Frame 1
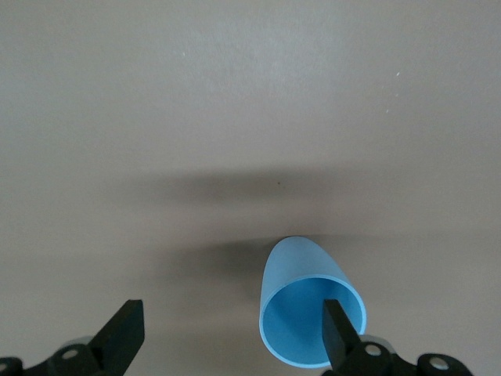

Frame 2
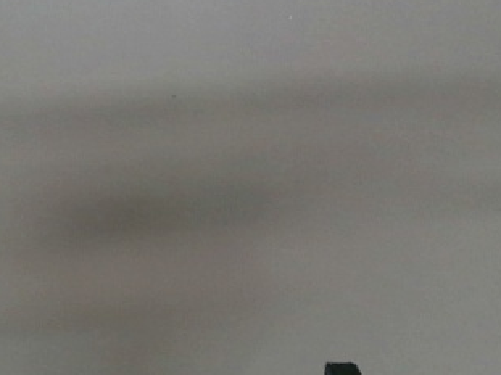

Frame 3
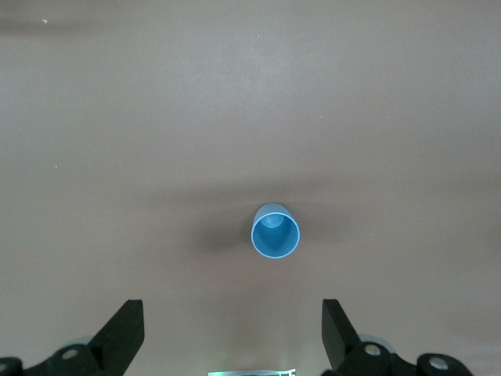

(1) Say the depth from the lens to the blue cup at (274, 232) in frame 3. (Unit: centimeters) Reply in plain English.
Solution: Approximately 57.2 centimetres.
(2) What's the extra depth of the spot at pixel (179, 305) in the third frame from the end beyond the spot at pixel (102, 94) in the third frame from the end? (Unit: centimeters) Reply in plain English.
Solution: Roughly 5.2 centimetres farther from the camera.
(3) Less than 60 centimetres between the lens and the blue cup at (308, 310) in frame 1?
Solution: Yes.
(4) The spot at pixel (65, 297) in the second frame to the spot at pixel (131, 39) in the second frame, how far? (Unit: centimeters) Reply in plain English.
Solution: roughly 25.7 centimetres
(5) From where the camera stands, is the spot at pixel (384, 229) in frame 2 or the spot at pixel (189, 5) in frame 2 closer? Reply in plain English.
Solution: It looks like the spot at pixel (189, 5) in frame 2 is nearer.
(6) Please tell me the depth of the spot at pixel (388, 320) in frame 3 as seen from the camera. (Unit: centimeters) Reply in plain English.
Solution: It's about 64.2 centimetres away.
